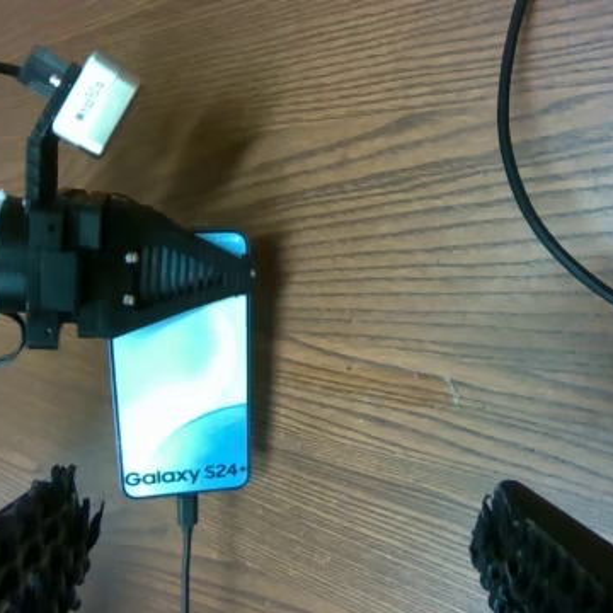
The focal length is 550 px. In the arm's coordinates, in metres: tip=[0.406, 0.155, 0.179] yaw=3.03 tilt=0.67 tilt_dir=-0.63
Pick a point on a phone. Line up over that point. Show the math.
Phone: at (179, 360)
Going straight down, the gripper lands at: (540, 343)
Gap right in the picture ≈ -0.170 m
Gap up in the picture ≈ -0.019 m
Picture right, in the arm's axes = (cos(yaw), sin(yaw)) = (cos(3.03), sin(3.03)) = (-0.994, 0.111)
Picture up, in the arm's axes = (-sin(yaw), cos(yaw)) = (-0.111, -0.994)
Move = gap right × picture right + gap up × picture up = -0.170 × (-0.994, 0.111) + (-0.019) × (-0.111, -0.994) = (0.171, 0.000) m
New position = tip + move = (0.406, 0.155) + (0.171, 0.000) = (0.577, 0.155) m
Length of the move = √(0.171² + 0.000²) = 0.171 m
Lined up to begin with (within 0.02 m)? 0.171 ≥ 0.02, so no
